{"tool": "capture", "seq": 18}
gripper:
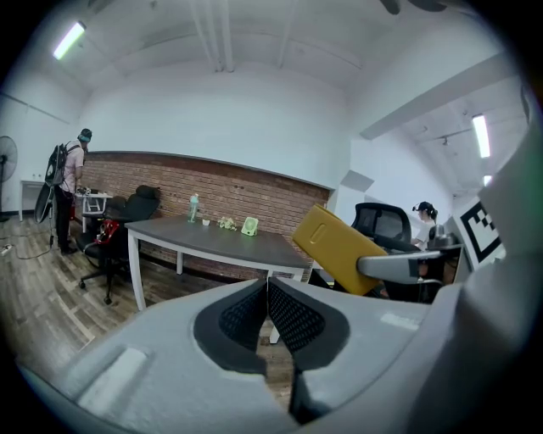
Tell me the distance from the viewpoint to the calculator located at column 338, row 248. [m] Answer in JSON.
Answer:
{"value_m": 0.18}
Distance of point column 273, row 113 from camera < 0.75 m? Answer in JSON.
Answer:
{"value": false}
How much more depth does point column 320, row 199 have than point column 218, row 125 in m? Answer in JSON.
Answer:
{"value_m": 0.36}
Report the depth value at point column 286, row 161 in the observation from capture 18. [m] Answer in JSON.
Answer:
{"value_m": 1.35}
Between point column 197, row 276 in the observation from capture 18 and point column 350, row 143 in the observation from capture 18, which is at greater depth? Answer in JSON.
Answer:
{"value": "point column 197, row 276 in the observation from capture 18"}
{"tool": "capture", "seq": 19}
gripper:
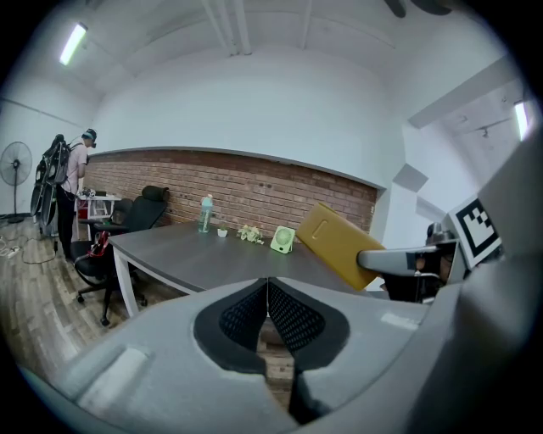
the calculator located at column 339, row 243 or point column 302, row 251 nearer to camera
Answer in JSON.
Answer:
{"value": "calculator located at column 339, row 243"}
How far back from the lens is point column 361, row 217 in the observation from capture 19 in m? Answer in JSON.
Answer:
{"value_m": 1.12}
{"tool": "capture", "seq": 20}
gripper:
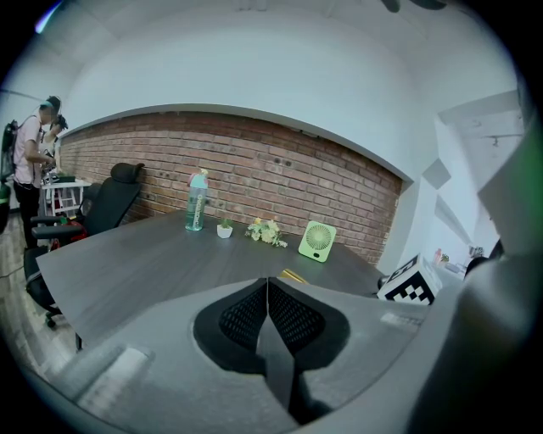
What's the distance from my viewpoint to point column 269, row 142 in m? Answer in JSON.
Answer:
{"value_m": 0.76}
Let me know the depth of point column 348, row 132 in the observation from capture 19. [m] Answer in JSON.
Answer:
{"value_m": 0.94}
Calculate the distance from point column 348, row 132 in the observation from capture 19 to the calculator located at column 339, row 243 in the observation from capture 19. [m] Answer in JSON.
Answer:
{"value_m": 1.25}
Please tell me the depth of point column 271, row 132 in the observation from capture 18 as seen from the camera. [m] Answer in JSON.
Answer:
{"value_m": 1.31}
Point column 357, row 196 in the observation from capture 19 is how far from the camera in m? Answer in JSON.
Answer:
{"value_m": 1.11}
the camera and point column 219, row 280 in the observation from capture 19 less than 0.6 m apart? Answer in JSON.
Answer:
{"value": true}
